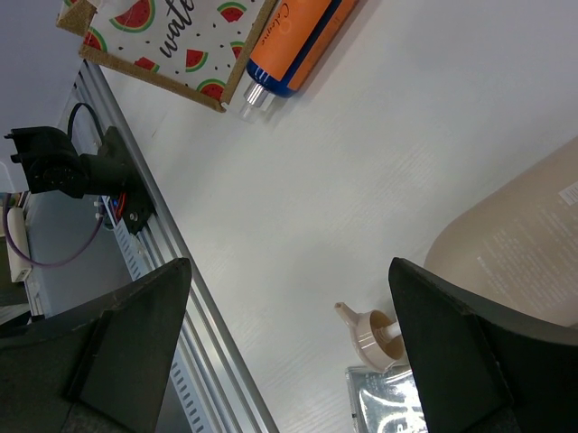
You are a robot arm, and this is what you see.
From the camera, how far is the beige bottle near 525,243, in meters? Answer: The depth is 0.194 m.
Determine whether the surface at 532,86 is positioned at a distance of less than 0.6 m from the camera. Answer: Yes
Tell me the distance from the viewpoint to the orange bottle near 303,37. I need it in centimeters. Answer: 31.6 cm.
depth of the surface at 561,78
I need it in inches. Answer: It's roughly 9.2 in from the lens.
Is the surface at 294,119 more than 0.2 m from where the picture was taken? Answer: Yes
